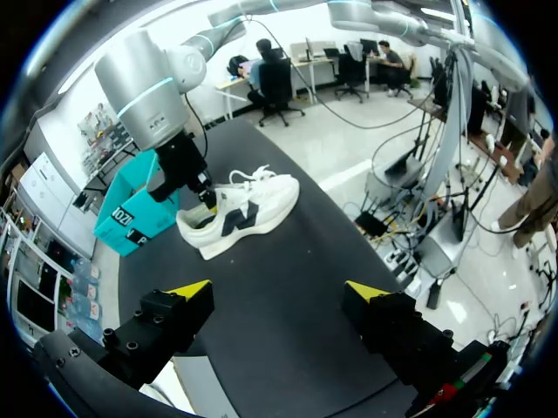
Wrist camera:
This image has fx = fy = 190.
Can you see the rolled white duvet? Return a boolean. false
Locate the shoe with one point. 240,214
